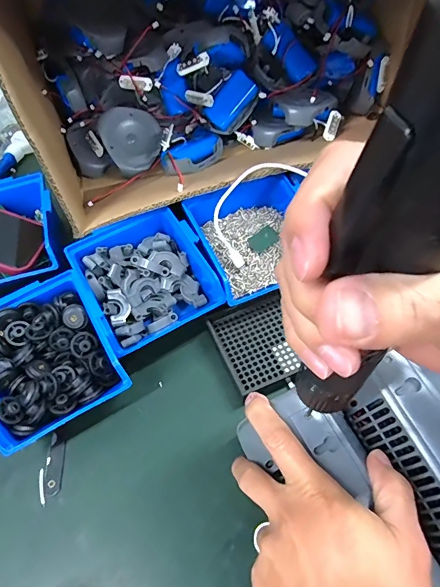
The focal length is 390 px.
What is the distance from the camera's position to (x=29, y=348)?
0.342m

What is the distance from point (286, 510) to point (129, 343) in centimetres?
20.1

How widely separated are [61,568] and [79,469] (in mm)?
75

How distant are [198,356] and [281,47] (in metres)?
0.374

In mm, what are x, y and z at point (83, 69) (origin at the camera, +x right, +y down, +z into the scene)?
(-172, -276, 485)

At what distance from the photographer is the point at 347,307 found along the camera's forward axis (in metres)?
0.111

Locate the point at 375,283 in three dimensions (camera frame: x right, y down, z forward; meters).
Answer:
(0.047, -0.002, 0.122)

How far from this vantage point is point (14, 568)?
11.73 inches

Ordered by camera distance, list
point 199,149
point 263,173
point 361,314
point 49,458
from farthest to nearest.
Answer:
point 199,149 > point 263,173 > point 49,458 > point 361,314

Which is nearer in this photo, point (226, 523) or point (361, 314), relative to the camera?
point (361, 314)

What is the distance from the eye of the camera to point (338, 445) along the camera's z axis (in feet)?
0.870

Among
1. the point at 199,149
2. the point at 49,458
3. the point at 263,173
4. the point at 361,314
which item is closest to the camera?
the point at 361,314

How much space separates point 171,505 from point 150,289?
20.3 centimetres

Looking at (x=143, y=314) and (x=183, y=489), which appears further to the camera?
(x=143, y=314)

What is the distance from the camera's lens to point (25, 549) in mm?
304

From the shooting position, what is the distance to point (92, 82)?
1.622 ft

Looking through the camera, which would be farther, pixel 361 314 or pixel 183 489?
pixel 183 489

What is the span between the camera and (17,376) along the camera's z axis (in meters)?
0.335

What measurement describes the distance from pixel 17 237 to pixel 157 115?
1.069 ft

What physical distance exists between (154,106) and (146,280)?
9.87 inches

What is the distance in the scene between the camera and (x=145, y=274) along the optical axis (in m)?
0.396

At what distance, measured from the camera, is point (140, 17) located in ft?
1.552

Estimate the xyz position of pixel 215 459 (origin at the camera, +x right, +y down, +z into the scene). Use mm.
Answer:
(-6, 149, 339)
